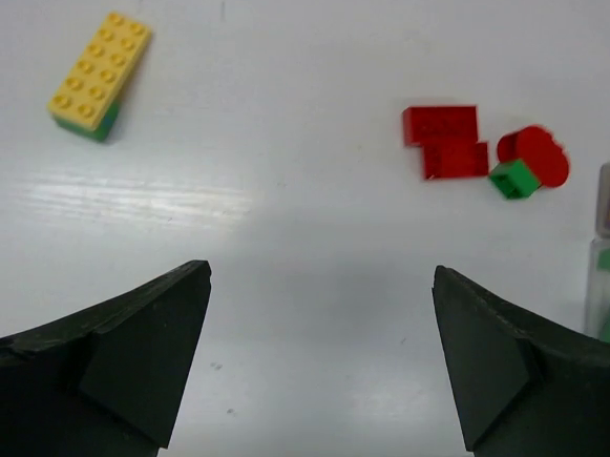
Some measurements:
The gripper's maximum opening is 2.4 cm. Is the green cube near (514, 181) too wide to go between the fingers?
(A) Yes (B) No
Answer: (A) Yes
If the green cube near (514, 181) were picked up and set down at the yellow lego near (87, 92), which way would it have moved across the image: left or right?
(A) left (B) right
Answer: (A) left
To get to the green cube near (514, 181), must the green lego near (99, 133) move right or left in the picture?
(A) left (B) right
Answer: (B) right
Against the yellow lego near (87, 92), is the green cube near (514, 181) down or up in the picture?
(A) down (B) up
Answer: (A) down
